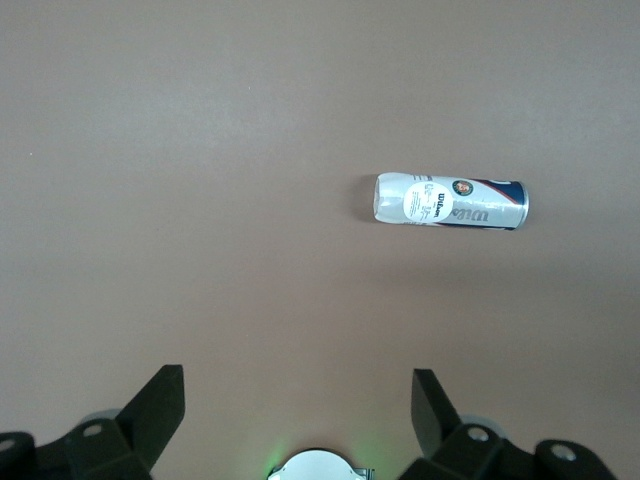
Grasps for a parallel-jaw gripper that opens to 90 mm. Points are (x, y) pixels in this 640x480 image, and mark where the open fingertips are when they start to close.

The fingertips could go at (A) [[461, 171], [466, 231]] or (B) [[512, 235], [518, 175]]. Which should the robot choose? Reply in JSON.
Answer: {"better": "A", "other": "off_balance"}

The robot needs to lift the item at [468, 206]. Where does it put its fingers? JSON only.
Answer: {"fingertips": [[443, 231], [451, 171]]}

